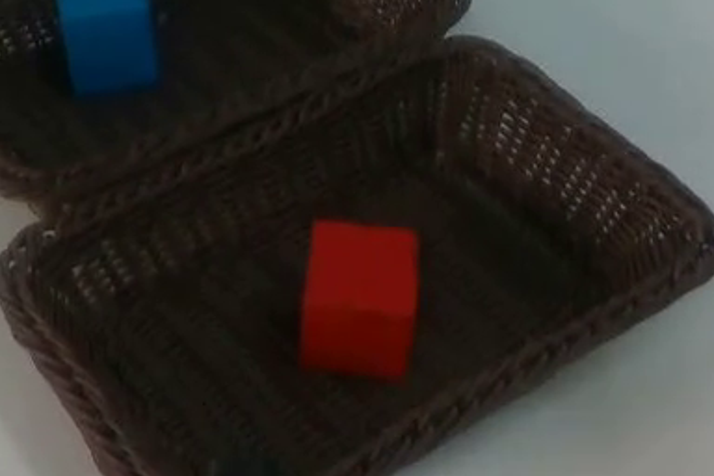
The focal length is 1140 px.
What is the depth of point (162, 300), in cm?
55.6
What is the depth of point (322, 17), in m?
0.70
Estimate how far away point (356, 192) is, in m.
0.60
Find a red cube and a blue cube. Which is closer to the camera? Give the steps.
Red cube: pixel (359, 298), depth ≈ 49.1 cm
Blue cube: pixel (105, 30), depth ≈ 63.0 cm
Comparison: 49.1 < 63.0
Closer: red cube
